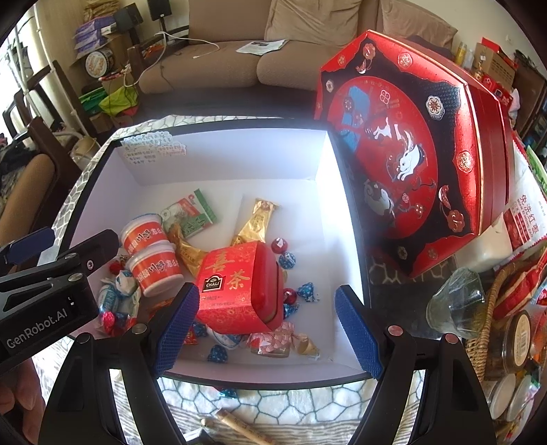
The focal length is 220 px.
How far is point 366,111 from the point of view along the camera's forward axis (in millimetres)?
181

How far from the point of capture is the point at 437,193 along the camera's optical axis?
133 mm

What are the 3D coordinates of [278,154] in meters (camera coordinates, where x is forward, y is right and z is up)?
(0.303, 0.008, 0.100)

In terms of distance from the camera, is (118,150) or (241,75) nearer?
(118,150)

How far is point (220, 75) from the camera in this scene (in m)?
0.746

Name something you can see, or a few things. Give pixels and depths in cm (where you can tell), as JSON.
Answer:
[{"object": "glass", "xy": [457, 304]}, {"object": "red octagonal gift box", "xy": [404, 147], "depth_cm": 15.2}, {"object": "red tea tin", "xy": [241, 286], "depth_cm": 16.8}, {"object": "blue candy", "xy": [227, 393], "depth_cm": 18.3}, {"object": "tan stick packet", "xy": [244, 429]}, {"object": "wicker basket", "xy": [481, 339]}]

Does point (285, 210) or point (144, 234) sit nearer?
point (144, 234)

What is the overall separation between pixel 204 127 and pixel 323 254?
0.238m

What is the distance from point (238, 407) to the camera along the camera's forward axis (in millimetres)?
185

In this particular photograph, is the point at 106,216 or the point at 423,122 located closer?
the point at 423,122

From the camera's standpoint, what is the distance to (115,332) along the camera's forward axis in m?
0.205

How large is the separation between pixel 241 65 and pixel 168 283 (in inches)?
35.54

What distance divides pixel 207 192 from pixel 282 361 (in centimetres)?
27.1

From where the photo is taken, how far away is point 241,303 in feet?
0.518

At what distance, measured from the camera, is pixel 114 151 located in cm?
26.0

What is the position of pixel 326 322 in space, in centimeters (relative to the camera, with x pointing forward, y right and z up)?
(23.9, 6.6, -12.3)

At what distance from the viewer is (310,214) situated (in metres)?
0.320

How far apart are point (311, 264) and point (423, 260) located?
0.487ft
